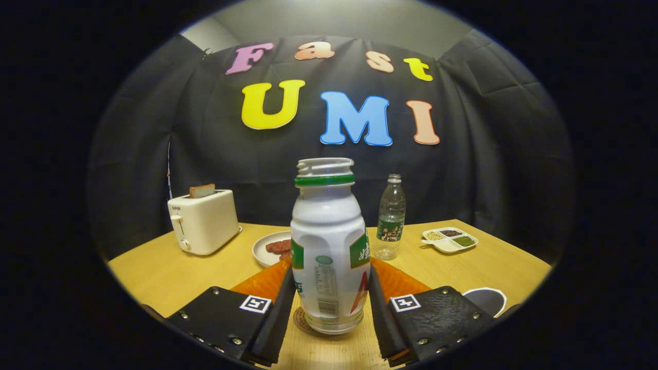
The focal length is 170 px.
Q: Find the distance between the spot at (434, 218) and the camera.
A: 759 mm
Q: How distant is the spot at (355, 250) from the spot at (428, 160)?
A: 804 mm
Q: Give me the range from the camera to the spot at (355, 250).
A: 94 mm
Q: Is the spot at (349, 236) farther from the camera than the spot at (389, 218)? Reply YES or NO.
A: NO
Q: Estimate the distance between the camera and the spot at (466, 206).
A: 706 mm
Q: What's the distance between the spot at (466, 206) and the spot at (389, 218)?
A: 708 mm
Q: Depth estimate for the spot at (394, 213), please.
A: 332 mm
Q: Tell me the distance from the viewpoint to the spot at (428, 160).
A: 725 mm
